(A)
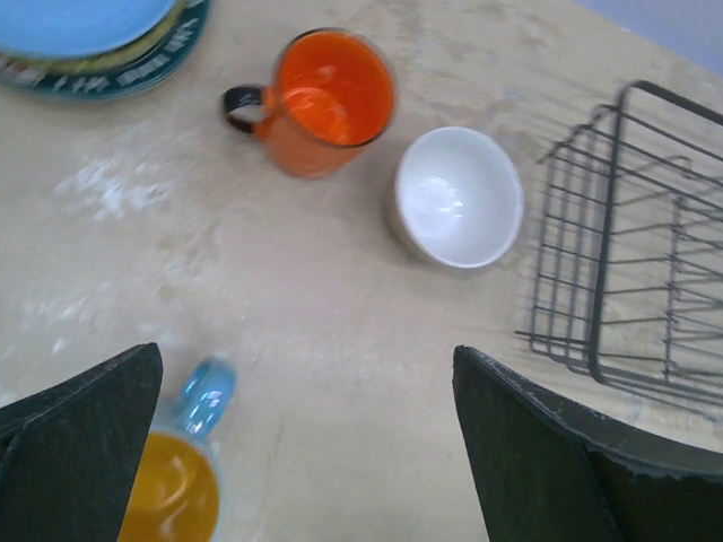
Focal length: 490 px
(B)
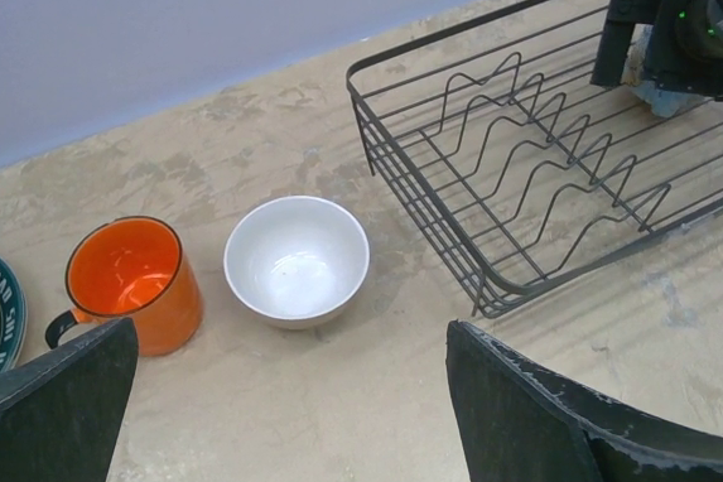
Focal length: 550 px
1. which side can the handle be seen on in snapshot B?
Left
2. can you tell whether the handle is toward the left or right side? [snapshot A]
Left
